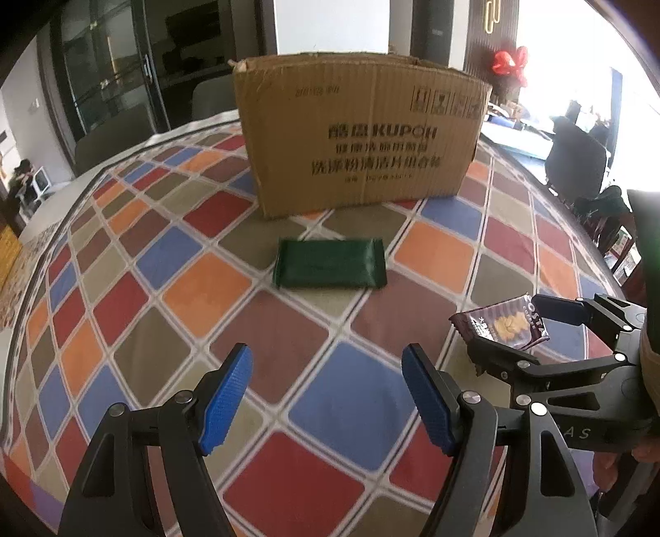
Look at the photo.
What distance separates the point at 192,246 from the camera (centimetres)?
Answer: about 23.2 centimetres
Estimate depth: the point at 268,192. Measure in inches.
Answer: about 8.6 inches
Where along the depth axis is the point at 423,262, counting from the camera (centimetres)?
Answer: about 21.2 centimetres
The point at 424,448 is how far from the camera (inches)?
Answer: about 4.9 inches
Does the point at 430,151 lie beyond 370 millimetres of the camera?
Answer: no
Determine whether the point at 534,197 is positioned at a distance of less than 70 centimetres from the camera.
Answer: yes
